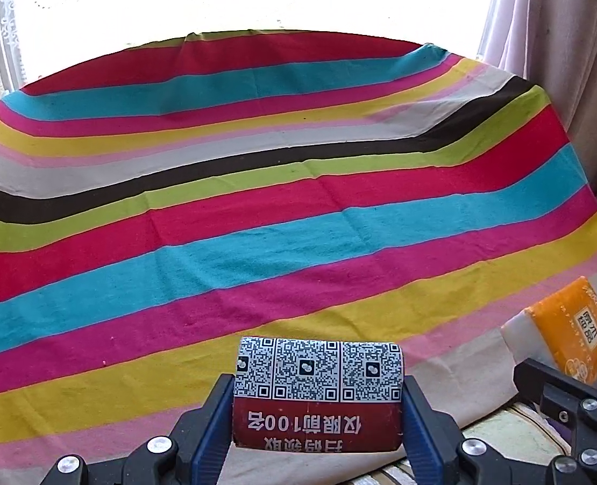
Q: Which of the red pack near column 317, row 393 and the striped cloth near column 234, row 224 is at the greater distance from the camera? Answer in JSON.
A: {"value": "striped cloth"}
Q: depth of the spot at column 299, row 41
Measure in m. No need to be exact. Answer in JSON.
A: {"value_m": 0.54}
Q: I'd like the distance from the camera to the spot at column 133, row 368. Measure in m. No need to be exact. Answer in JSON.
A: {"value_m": 0.20}
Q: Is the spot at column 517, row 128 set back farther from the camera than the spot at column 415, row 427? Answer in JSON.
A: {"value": true}
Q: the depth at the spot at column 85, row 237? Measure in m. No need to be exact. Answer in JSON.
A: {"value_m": 0.30}
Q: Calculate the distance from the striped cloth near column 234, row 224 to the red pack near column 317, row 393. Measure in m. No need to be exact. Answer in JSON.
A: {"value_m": 0.24}
